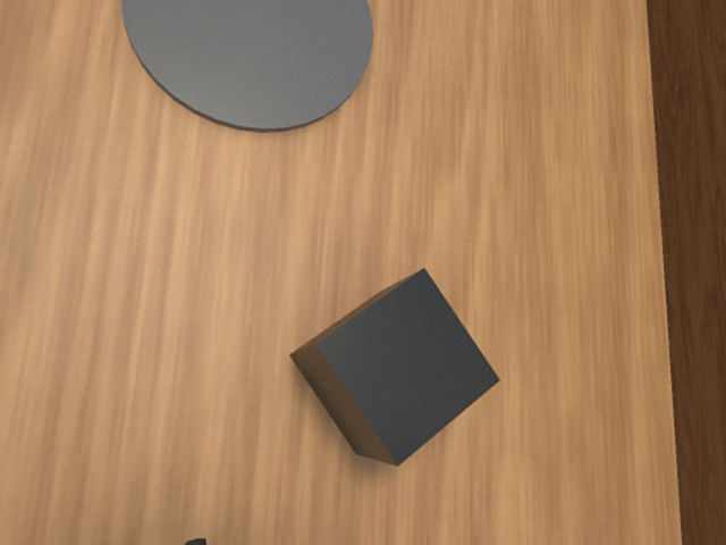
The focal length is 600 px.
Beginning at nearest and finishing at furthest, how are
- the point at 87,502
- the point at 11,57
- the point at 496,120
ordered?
the point at 87,502, the point at 11,57, the point at 496,120

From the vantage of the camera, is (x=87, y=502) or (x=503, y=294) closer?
(x=87, y=502)

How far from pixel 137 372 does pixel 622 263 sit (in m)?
0.216

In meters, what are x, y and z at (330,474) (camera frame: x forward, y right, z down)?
(0.223, -0.012, 0.075)

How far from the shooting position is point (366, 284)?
24.3 centimetres

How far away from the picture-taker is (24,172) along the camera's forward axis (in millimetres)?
213

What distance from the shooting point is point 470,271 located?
0.258 m

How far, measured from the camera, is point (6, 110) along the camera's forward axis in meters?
0.215

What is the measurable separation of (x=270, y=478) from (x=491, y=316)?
11.1 cm

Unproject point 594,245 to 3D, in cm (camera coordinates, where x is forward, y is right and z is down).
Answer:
(28.0, 10.8, -1.2)

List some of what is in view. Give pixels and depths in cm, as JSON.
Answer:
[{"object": "coaster", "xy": [253, 57], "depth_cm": 24.3}, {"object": "block", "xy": [396, 369], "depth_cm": 19.1}]

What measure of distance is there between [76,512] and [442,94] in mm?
218

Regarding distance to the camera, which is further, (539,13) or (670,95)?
(670,95)

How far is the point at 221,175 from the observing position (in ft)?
0.767

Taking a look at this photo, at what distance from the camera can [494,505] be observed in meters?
0.240

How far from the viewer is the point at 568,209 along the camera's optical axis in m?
0.279

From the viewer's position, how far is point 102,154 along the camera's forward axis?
0.222 meters

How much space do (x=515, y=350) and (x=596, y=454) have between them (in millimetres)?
57
